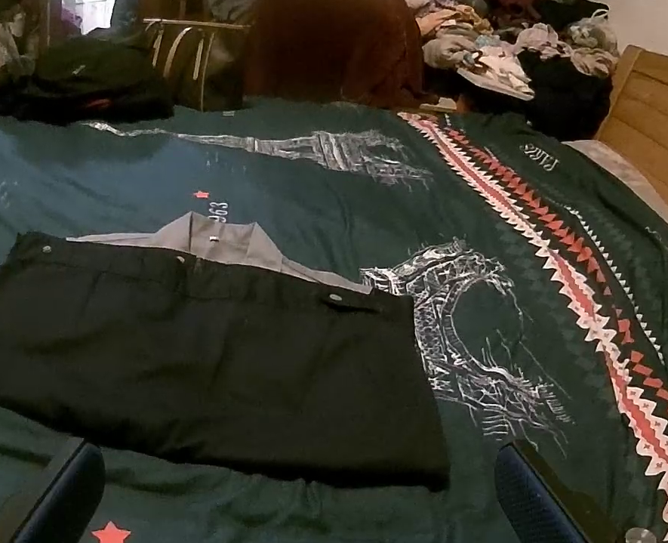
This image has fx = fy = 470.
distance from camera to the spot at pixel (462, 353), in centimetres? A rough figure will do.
50 cm

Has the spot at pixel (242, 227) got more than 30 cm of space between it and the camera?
Yes

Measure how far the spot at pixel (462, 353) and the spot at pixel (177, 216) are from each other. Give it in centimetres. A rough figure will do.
43 cm

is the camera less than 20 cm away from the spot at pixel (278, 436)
No

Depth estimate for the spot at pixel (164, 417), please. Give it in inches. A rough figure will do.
14 in

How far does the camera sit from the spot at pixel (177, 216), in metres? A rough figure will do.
0.64 m

